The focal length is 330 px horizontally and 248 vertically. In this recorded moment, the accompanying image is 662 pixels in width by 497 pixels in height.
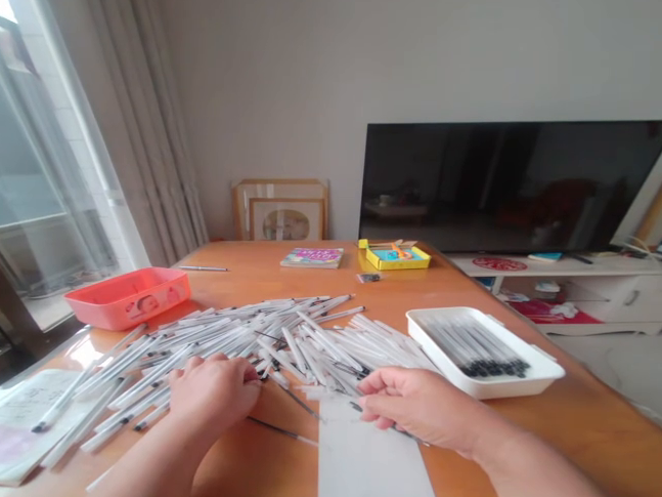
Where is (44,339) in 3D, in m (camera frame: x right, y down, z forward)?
(-0.855, 0.351, 0.869)

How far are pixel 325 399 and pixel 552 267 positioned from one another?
1.823 meters

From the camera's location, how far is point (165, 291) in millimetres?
619

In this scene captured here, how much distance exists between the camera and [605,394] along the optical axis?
395mm

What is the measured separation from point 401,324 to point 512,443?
1.158 feet

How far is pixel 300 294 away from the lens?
721mm

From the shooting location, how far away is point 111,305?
0.519 m

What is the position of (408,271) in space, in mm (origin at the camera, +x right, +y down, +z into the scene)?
(206, 84, 887)

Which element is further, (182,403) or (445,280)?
(445,280)

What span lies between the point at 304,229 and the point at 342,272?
3.042ft

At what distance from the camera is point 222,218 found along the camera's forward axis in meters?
1.824

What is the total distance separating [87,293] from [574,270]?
206.5cm

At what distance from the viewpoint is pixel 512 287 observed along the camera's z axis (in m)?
1.959

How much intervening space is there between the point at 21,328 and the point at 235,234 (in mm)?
1101

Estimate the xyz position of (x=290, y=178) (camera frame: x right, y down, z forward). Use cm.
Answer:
(-21.7, -47.0, 182.5)

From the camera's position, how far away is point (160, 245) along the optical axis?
1.225m

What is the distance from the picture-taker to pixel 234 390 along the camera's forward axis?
303mm

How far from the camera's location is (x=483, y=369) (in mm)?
418

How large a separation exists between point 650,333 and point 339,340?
228.3cm
